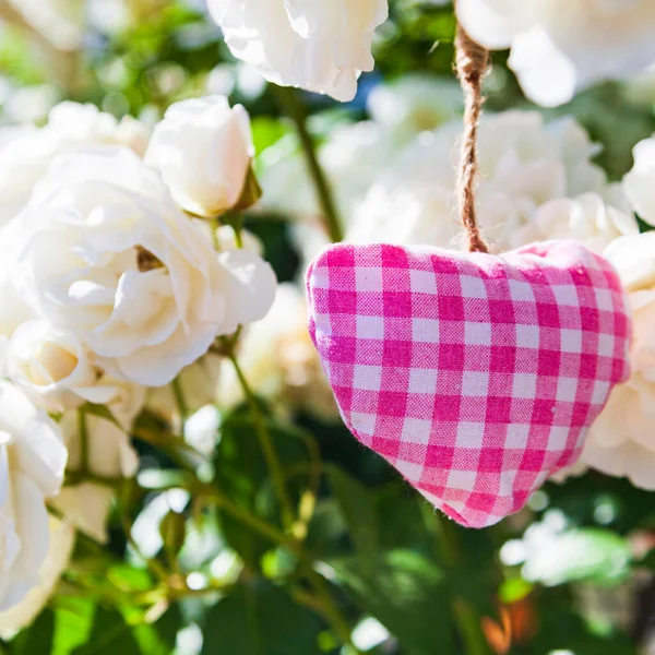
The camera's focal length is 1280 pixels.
From the viewpoint of this photo, the pink gingham heart at (471,361) is 31 cm away.
Out of the blooming white rose at (507,188) and the spot at pixel (574,440), the one further from the camera is the blooming white rose at (507,188).
The distance from the hanging twine at (473,114) to the white rose at (129,268) is 11 cm.
The estimated depth of the green stem at (266,448) from the camera is 41 cm.
